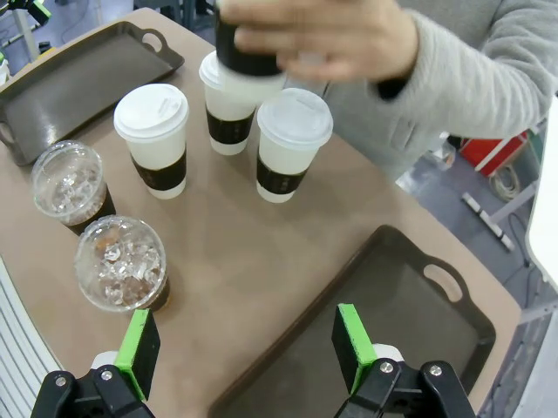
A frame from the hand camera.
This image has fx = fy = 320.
- Of the paper cups at pixel (292, 144) and point (180, 254), which is a longer way from the camera?
= point (180, 254)
- From the camera, how far is point (411, 16), in centimetres?
= 20.4
- Tell me the distance between the camera and point (267, 231). I need it in centimetres.
= 46.0
- Check: point (359, 35) nearer than 32 centimetres to camera?
= Yep
- Estimate the distance between the camera and point (184, 362). I need it in centimetres.
= 35.8
